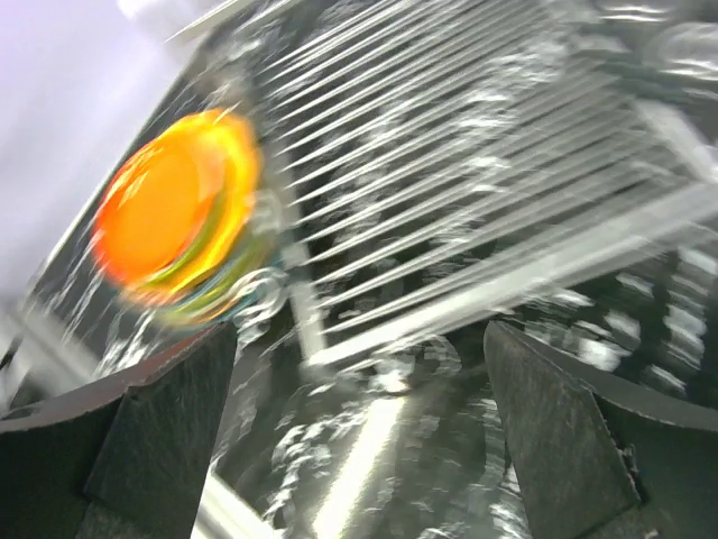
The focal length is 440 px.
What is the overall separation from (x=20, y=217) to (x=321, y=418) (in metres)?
0.595

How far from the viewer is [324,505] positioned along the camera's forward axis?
1.181ft

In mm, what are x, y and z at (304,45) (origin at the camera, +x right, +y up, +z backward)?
(-81, 312, -597)

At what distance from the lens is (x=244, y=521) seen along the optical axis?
37.9 centimetres

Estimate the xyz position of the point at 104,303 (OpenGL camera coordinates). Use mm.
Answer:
(-330, -37, -555)

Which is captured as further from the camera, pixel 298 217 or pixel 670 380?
pixel 298 217

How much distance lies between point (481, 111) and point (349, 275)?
21.5 cm

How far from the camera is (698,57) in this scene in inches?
14.97

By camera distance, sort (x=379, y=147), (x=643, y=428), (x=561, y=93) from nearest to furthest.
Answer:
(x=643, y=428)
(x=561, y=93)
(x=379, y=147)

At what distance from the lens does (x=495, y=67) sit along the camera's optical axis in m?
0.460

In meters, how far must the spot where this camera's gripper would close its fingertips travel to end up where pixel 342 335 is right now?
0.265

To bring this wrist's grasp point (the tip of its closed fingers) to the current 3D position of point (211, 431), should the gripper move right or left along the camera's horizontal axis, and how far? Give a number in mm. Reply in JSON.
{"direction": "left", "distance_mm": 42}

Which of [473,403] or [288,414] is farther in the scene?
[288,414]

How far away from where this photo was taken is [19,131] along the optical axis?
0.621 m

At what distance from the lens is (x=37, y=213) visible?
676mm

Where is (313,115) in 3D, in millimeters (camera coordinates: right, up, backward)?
(-61, 195, -538)

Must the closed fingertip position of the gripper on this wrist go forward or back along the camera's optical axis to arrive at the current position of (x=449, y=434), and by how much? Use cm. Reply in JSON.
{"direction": "forward", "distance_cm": 19.5}

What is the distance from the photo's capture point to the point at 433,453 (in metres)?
0.344

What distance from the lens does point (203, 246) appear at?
39.4cm

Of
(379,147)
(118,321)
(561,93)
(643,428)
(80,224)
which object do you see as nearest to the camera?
(643,428)

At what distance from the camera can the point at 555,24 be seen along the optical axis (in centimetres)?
45.1

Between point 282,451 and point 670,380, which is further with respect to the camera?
point 282,451

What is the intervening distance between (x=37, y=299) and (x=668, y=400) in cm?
74.3

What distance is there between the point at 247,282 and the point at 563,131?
0.326 m

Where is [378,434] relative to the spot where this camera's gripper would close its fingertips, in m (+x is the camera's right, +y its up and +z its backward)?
(0.014, -0.114, -0.216)

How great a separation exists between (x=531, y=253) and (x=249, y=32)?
55.0 cm

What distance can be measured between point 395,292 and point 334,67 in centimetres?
32.2
